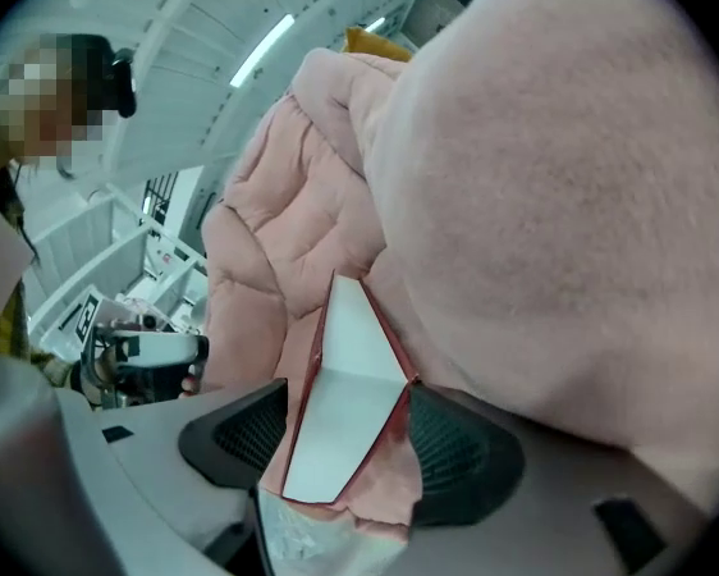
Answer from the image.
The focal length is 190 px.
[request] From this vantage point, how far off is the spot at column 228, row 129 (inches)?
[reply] 103.6 inches
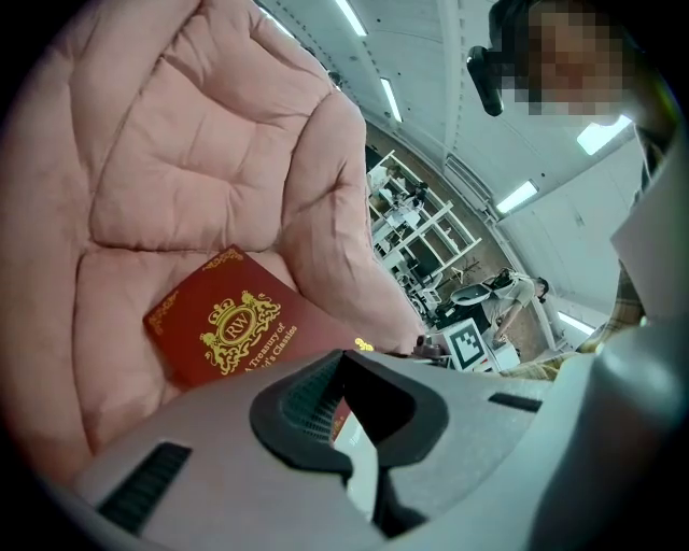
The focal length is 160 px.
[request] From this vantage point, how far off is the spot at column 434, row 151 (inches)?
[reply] 125.8 inches
